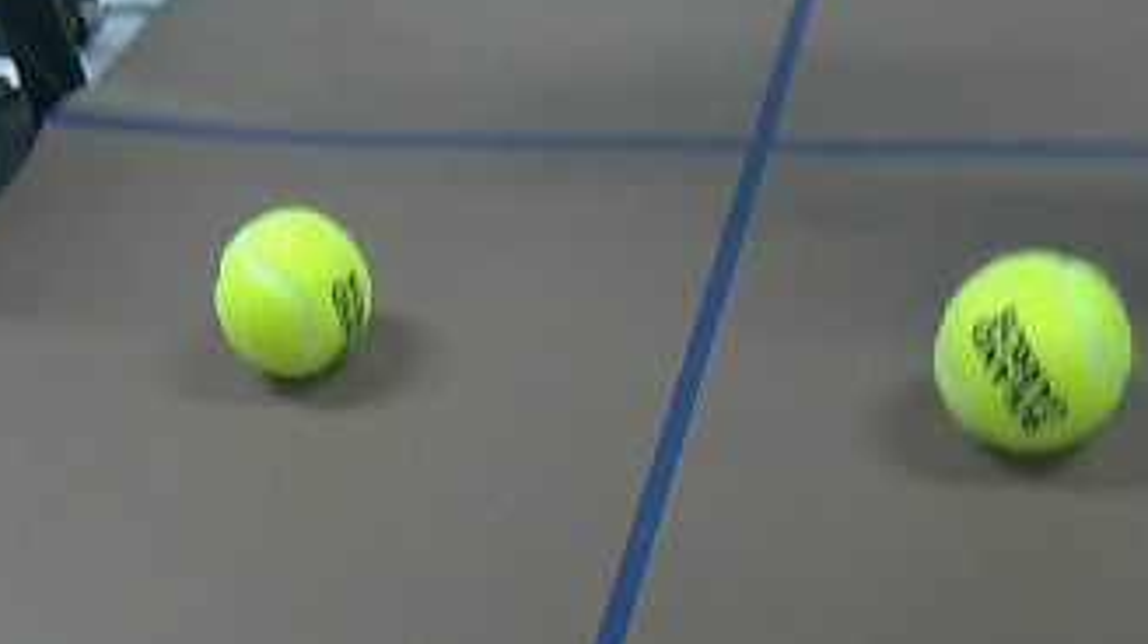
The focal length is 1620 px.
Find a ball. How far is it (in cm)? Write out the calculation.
Position in the image: (1037, 344)
Edges: (1034, 253), (1034, 453)
Size in pixels = 453 − 253 = 200 px
Real size ≈ 7.3 cm
Depth = focal length × real size / size in pixels = 1620 × 7.3 / 200 = 59.1 cm
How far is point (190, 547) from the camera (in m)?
0.653
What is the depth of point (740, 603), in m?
0.586
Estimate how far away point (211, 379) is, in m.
0.733
